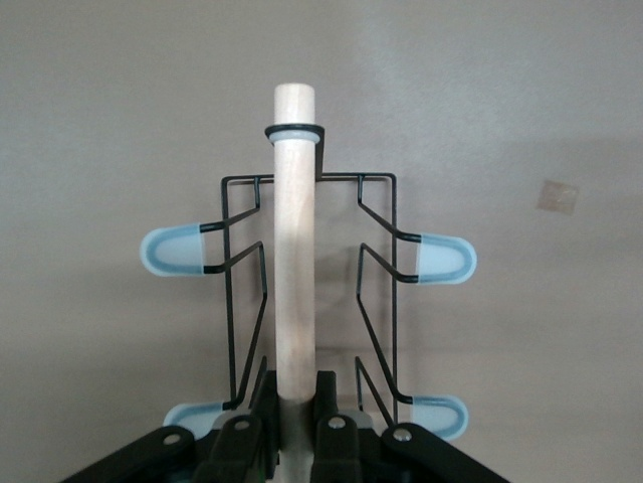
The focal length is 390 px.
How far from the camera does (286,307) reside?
13.1 cm

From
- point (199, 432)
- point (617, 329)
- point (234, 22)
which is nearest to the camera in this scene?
point (199, 432)

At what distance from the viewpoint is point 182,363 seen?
0.335 meters

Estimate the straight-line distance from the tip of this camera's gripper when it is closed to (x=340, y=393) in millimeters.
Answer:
185

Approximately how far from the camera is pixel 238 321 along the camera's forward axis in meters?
0.329

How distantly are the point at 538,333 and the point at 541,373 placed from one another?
3.6cm

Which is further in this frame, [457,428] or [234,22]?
[234,22]

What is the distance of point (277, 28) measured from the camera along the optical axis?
29.8cm

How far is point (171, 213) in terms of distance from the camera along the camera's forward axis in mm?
318

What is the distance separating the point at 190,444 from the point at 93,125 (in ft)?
0.956

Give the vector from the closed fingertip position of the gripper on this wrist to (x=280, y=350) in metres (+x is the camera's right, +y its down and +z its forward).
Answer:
(-0.005, -0.026, -0.030)

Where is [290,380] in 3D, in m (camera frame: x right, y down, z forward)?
(-0.012, 0.046, 0.133)

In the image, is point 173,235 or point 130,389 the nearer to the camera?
point 173,235

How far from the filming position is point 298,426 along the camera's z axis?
0.440 ft

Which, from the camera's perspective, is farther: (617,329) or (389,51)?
(617,329)

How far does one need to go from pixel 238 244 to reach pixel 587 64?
307 millimetres

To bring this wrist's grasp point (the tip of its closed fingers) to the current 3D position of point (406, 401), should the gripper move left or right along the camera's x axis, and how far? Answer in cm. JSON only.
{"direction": "right", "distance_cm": 4.9}

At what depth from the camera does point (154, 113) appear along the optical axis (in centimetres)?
30.8

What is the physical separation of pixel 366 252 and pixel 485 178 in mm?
112

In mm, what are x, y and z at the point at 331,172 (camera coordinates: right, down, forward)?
(5, -58, 308)

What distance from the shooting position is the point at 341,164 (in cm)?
31.1

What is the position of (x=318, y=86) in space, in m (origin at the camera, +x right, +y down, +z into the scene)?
(-0.004, -0.125, 0.303)

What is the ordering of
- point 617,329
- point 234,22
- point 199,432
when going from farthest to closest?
point 617,329
point 234,22
point 199,432

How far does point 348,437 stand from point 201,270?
0.083m

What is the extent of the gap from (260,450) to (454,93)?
287 millimetres

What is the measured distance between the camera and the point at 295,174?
12.7 centimetres

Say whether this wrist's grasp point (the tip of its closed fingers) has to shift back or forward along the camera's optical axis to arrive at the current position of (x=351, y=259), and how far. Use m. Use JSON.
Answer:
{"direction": "forward", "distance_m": 0.156}
